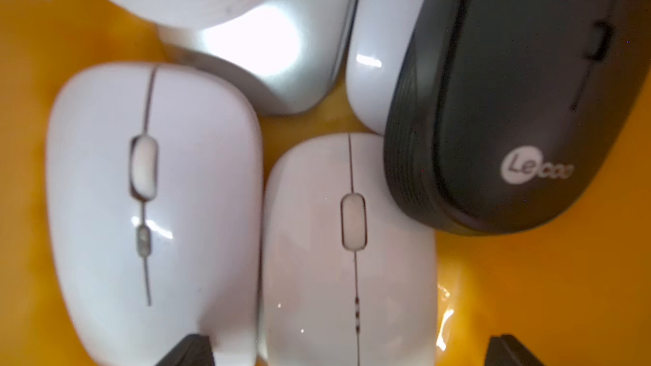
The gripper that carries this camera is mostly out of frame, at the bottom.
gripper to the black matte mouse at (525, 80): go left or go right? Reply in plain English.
Pretty sure it's right.
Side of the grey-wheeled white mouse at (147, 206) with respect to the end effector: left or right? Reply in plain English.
left
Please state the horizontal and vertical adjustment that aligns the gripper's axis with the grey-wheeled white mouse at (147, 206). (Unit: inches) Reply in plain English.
You'd move 2.4 inches left and 1.5 inches up.
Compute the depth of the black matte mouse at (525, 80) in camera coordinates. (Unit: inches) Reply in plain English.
I'd estimate 2.8 inches.
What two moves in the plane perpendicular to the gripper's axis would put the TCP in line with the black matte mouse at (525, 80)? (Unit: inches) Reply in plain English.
Move 1.4 inches right and 2.8 inches up.
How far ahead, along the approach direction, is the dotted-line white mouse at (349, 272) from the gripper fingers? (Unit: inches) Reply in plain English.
Roughly 0.6 inches.
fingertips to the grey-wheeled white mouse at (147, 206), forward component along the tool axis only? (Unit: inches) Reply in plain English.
0.6 inches or so.
